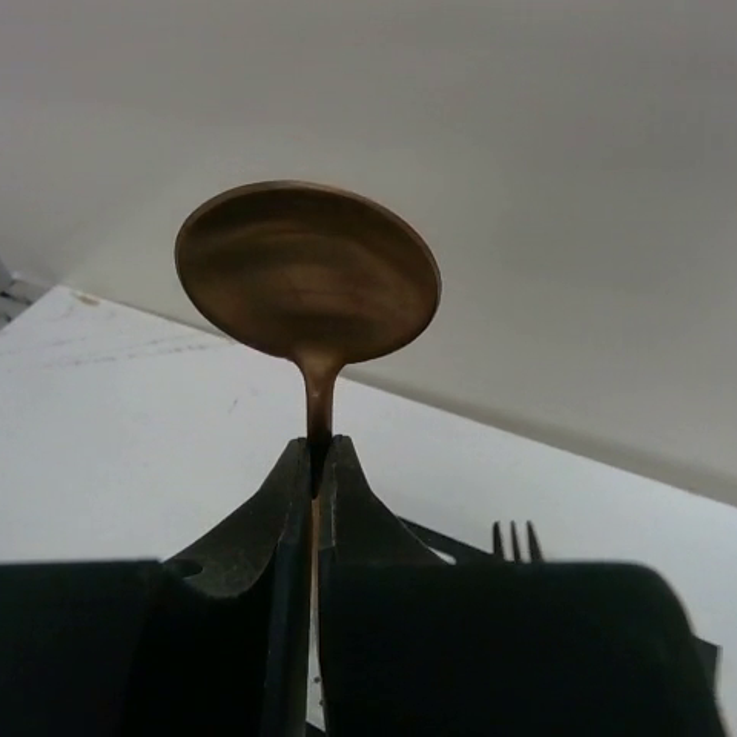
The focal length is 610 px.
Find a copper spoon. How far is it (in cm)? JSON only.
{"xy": [303, 269], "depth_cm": 12.6}
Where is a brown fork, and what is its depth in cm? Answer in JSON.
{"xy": [498, 541], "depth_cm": 40.4}
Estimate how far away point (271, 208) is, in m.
0.120
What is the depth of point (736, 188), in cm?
29.0
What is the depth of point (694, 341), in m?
0.357
